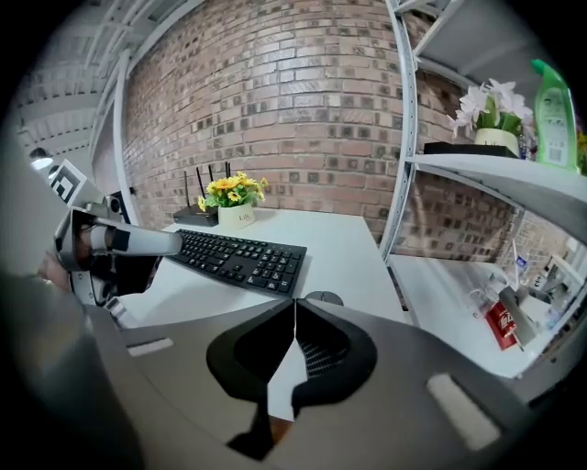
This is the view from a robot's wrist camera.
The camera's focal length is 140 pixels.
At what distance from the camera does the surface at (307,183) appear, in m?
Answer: approximately 0.553 metres
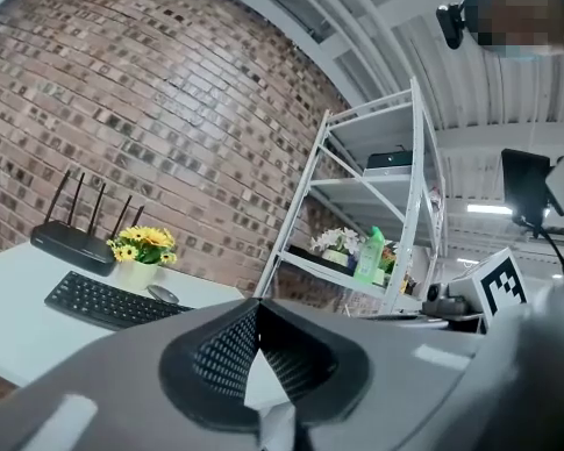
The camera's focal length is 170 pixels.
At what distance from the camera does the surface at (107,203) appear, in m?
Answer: approximately 0.462 metres
